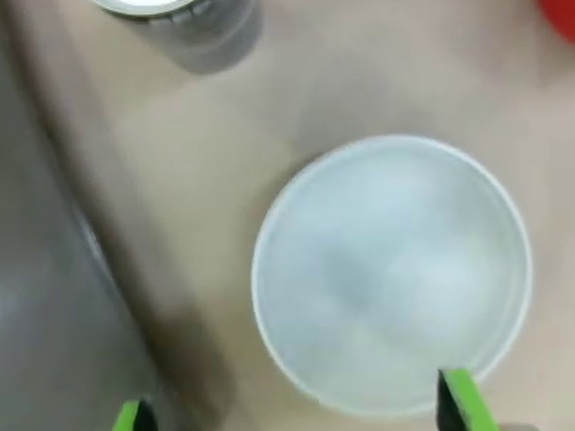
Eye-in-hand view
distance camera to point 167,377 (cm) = 25.3
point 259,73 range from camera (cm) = 23.6
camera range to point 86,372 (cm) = 25.2
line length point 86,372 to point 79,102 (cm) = 13.9
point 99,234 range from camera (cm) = 24.5
